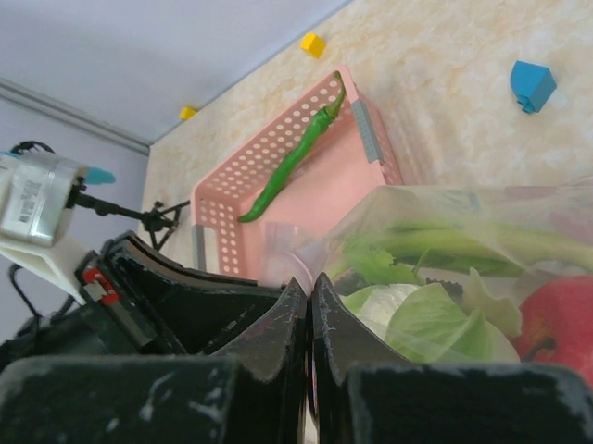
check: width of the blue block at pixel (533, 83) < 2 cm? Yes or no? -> No
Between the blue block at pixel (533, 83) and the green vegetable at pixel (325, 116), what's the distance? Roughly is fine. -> Around 22 cm
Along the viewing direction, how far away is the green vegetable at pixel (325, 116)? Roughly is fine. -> Around 47 cm
